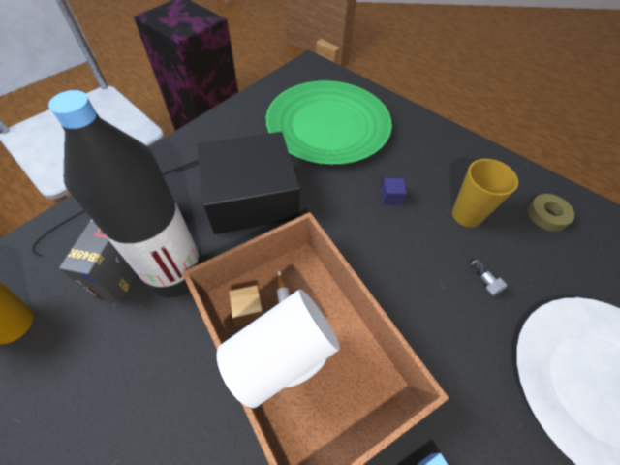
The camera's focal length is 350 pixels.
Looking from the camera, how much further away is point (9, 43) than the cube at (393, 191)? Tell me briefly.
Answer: The range offset of point (9, 43) beyond the cube at (393, 191) is 0.518 meters.
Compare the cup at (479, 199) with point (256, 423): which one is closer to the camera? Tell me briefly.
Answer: Of the cup at (479, 199) and point (256, 423), nearest the camera position is point (256, 423).
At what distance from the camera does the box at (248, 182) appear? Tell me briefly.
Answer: In camera coordinates, the box at (248, 182) has a depth of 0.554 meters.
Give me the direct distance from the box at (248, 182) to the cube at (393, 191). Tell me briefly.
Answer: The distance from the box at (248, 182) to the cube at (393, 191) is 0.249 meters.
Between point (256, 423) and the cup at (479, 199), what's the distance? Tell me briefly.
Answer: The direct distance between point (256, 423) and the cup at (479, 199) works out to 0.446 meters.
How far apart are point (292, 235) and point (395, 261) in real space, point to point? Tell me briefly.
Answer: The distance separating point (292, 235) and point (395, 261) is roughly 0.176 meters.
